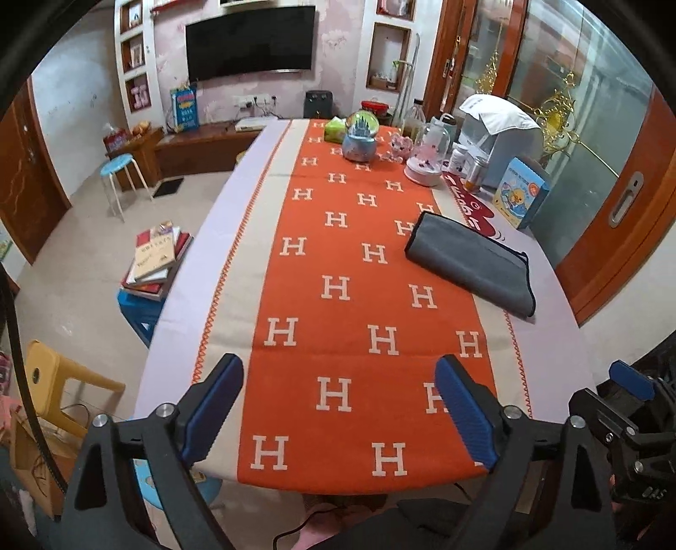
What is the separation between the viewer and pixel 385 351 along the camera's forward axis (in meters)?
0.36

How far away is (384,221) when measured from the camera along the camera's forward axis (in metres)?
0.54

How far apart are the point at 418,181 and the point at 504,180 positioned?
265mm

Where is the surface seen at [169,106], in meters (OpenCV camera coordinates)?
(-1.599, -1.726, 1.651)

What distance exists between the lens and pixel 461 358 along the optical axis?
36.4 centimetres

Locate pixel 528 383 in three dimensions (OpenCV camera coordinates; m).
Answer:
(0.335, 0.169, 0.337)

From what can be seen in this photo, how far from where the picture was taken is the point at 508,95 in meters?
0.61

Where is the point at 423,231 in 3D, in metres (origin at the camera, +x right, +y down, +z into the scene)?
(0.180, -0.114, 0.509)

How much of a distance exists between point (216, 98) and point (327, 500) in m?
2.92

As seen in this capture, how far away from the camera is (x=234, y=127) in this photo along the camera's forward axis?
5.904 ft

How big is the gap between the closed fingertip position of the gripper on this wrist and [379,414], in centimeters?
22.9

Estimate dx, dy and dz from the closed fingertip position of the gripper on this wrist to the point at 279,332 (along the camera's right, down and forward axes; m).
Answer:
(-0.082, 0.032, 0.238)

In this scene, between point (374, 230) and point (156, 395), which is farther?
point (374, 230)

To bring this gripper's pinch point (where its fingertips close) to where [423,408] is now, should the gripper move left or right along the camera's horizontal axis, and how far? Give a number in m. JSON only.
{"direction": "right", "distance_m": 0.121}

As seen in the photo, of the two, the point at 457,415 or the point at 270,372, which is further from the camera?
the point at 270,372

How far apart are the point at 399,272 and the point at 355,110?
6.606 feet

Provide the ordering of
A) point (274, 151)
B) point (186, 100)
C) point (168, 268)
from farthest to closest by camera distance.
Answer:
point (186, 100) > point (274, 151) > point (168, 268)

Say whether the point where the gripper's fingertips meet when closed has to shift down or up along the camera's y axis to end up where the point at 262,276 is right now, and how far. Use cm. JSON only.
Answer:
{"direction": "up", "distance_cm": 5.3}

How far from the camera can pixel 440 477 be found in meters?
0.26

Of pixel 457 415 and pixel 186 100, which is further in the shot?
pixel 186 100

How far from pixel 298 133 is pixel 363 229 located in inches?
22.17

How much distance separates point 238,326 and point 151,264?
0.52 meters

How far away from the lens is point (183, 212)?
1.65m

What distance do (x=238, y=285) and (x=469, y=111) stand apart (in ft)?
2.90

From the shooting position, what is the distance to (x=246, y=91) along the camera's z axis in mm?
1718

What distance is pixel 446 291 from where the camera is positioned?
0.44m

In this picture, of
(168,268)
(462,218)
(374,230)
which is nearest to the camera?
(374,230)
